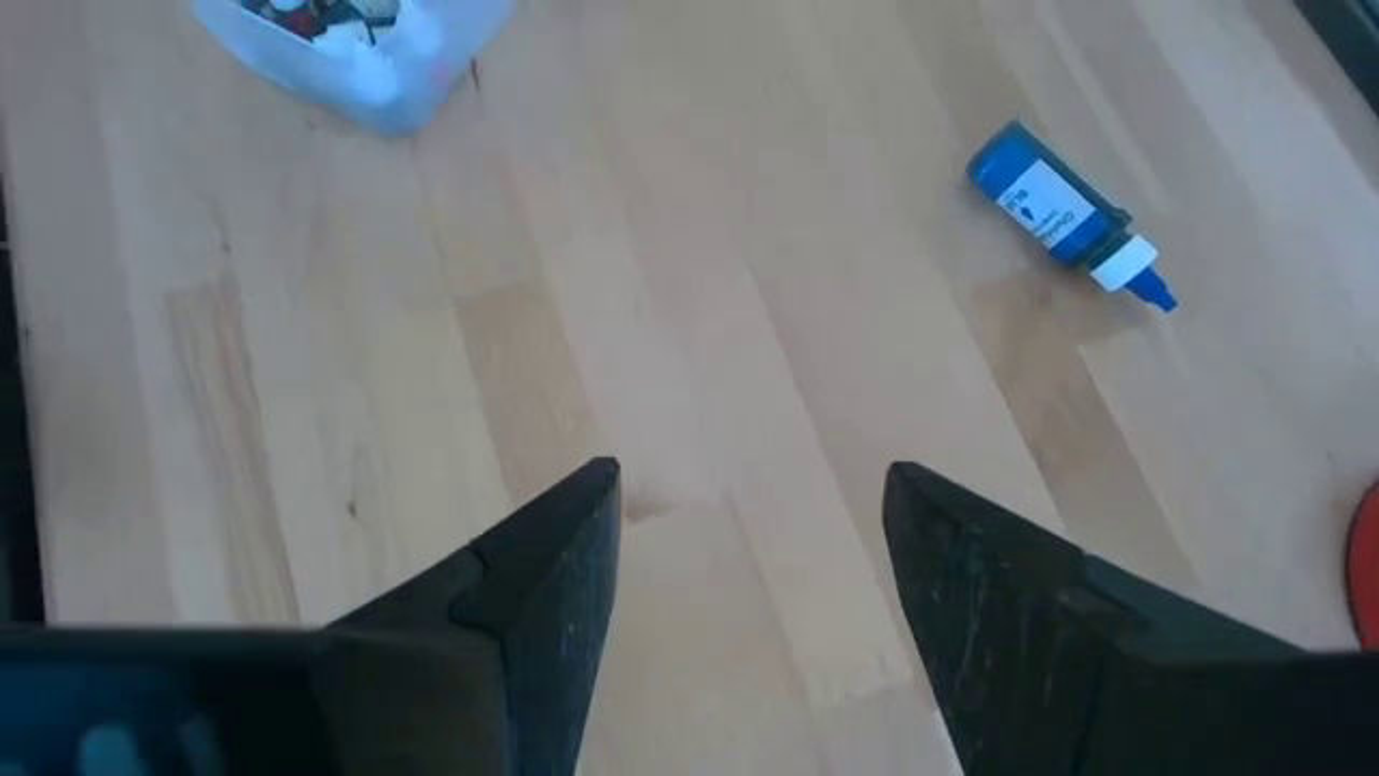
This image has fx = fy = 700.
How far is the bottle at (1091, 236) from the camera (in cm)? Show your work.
True span ~ 12.0 cm
Edges: (984, 147), (1176, 308)
Span in pixels = sqrt((1176 - 984)**2 + (308 - 147)**2) = 251 px
Depth = focal length * true span / span in pixels = 700 * 12.0 / 251 = 33.5 cm
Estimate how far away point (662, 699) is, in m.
0.287
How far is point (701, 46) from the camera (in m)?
0.384
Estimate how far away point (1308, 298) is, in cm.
36.0
